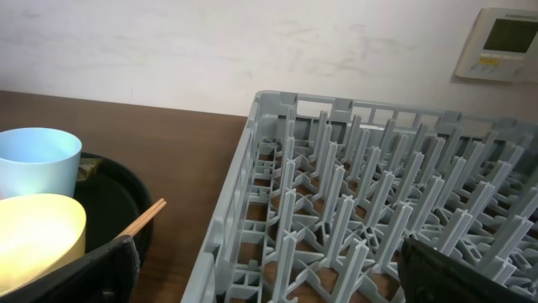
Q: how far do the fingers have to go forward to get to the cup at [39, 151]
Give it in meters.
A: That'd be 0.20 m.
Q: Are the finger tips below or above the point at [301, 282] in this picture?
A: The finger tips appear above the point at [301, 282] in the picture.
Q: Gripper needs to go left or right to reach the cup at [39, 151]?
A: That's left.
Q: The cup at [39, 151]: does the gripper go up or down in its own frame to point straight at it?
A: Shift down.
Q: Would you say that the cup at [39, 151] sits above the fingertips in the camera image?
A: Yes.
